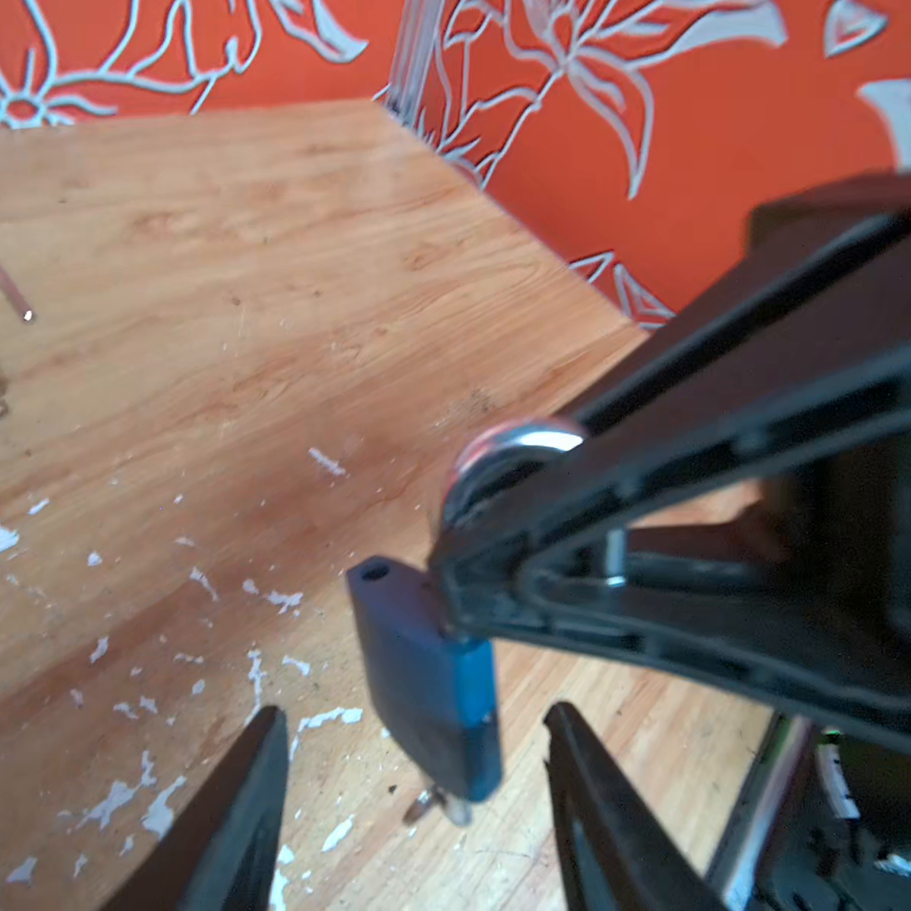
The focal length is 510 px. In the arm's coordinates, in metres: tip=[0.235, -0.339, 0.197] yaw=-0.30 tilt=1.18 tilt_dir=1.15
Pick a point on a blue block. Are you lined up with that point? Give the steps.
Blue block: at (418, 677)
Going straight down, the gripper lands at: (403, 739)
Offset right in the image ≈ 0.001 m
Offset up in the image ≈ 0.008 m
Image right, in the arm's axes = (cos(yaw), sin(yaw)) = (cos(-0.30), sin(-0.30)) = (0.955, -0.296)
Image up, in the arm's axes = (-sin(yaw), cos(yaw)) = (0.296, 0.955)
Move = offset right × image right + offset up × image up = 0.001 × (0.955, -0.296) + 0.008 × (0.296, 0.955) = (0.003, 0.007) m
Target = tip + move = (0.235, -0.339) + (0.003, 0.007) = (0.238, -0.332) m
Distance to move = √(0.003² + 0.007²) = 0.008 m
Lined up (within 0.02 m)? 0.008 < 0.02, so yes
